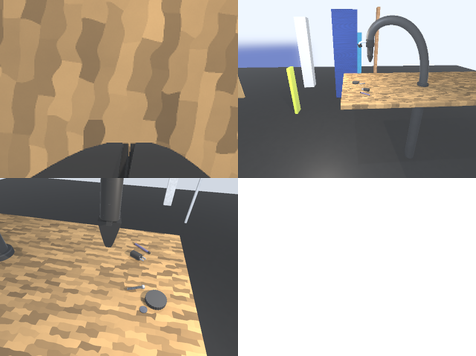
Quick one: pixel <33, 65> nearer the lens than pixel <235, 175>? yep
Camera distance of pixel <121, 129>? 0.351 metres
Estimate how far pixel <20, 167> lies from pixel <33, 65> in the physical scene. 0.094 metres
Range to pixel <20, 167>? 0.365 metres
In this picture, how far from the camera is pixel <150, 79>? 0.331 metres
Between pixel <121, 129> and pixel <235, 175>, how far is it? 0.113 metres
